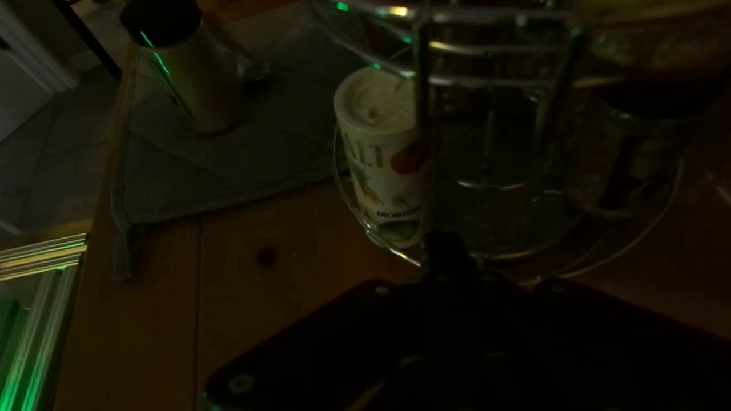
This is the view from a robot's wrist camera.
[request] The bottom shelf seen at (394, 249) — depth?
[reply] About 22.2 centimetres
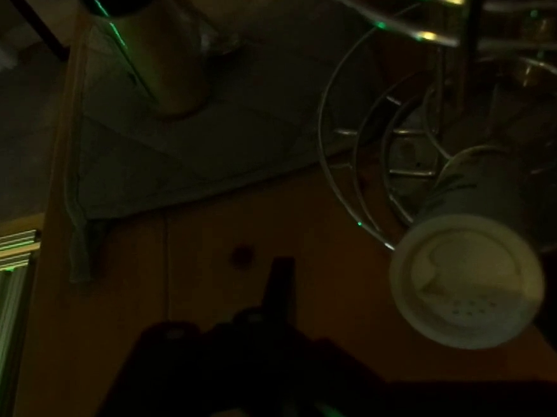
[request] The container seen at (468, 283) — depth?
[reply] About 11.5 centimetres
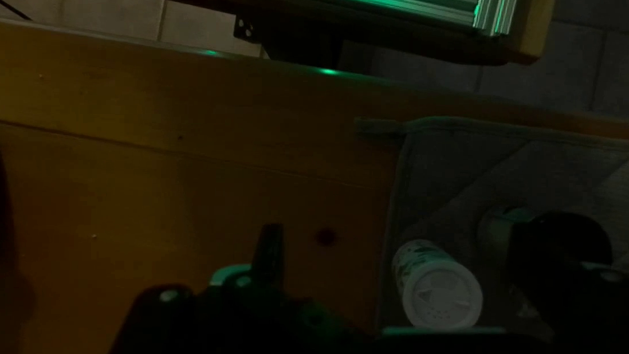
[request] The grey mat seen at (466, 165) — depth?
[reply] About 30.6 centimetres
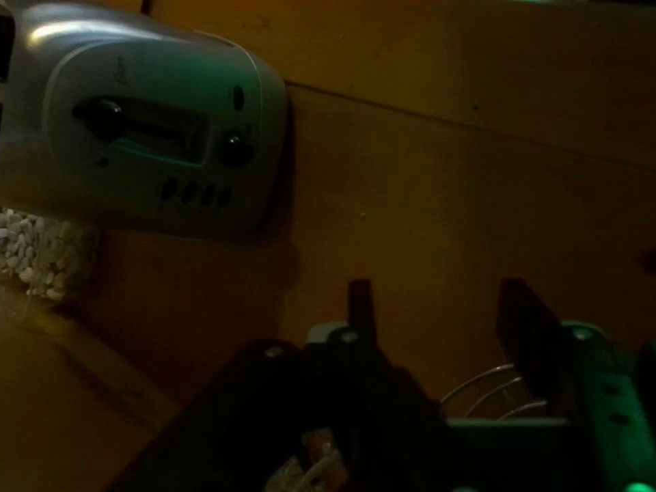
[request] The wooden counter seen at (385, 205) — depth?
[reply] About 35.6 centimetres
